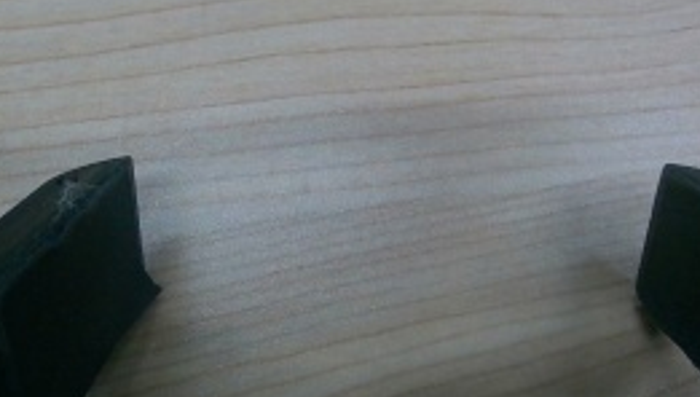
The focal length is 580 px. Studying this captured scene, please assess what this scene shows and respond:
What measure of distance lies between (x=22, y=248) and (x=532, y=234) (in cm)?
8.0

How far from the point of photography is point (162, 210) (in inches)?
4.13

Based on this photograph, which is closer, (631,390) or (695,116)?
(631,390)

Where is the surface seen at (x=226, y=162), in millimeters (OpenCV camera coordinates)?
(-23, -7, 109)

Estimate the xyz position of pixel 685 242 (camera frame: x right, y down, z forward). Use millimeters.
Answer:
(44, 6, 78)

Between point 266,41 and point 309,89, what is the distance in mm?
15

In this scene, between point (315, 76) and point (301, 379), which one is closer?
point (301, 379)

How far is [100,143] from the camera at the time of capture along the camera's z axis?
11.0cm

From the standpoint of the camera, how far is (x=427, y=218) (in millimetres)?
105

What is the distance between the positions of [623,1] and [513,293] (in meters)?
0.07

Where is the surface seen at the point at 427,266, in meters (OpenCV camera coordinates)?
(0.013, 0.012, 0.102)

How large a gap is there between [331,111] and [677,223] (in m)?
0.06

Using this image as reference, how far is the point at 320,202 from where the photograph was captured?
0.349 feet

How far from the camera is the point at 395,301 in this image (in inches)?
3.91

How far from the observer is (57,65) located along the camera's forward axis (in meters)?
0.12

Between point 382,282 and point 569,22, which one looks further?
point 569,22

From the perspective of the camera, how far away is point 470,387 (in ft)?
0.31

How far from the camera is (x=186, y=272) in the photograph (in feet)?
0.33

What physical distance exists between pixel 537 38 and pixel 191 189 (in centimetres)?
7.7

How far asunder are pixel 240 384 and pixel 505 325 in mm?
44

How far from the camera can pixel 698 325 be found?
78 millimetres
